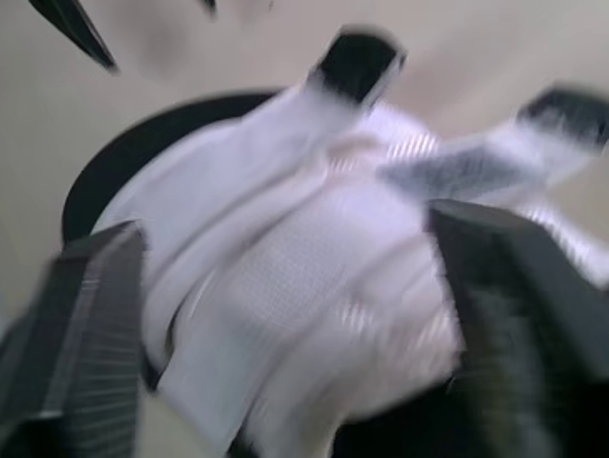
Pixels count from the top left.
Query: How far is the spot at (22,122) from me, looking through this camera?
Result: As far as I can tell, the spot at (22,122) is 265 mm from the camera.
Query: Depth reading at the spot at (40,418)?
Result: The z-distance from the camera to the spot at (40,418) is 61 mm.
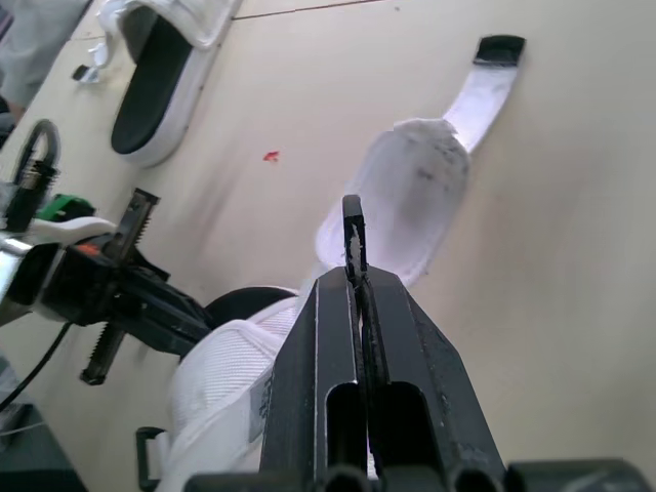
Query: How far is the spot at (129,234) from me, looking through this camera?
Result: As far as I can tell, the spot at (129,234) is 223 mm from the camera.
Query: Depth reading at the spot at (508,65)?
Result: The z-distance from the camera to the spot at (508,65) is 204 mm.
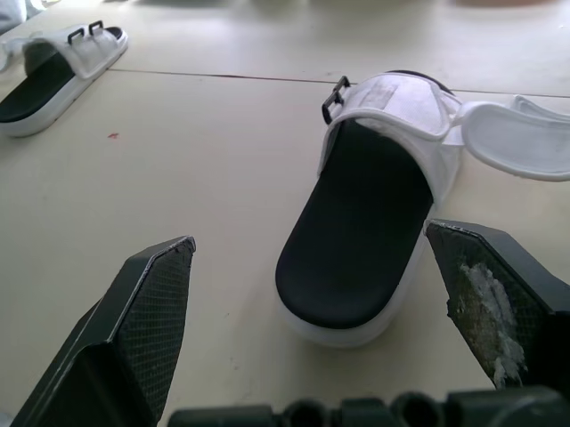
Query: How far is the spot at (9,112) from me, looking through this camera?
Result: As far as I can tell, the spot at (9,112) is 405 mm from the camera.
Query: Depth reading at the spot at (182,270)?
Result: The z-distance from the camera to the spot at (182,270) is 94 mm.
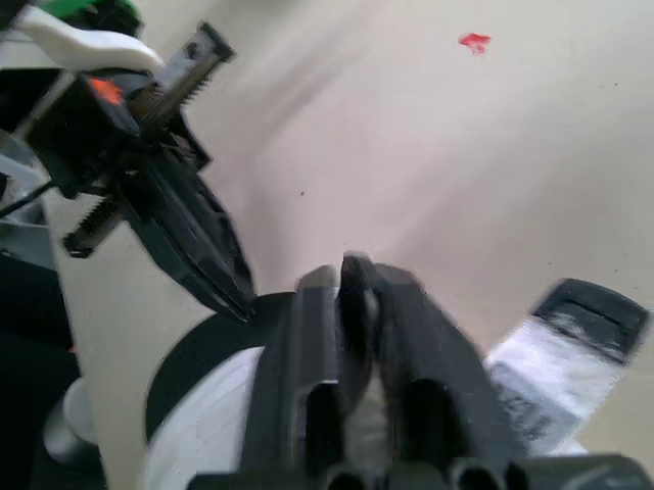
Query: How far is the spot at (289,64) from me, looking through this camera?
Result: As far as I can tell, the spot at (289,64) is 215 mm from the camera.
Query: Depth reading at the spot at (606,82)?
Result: The z-distance from the camera to the spot at (606,82) is 136 mm.
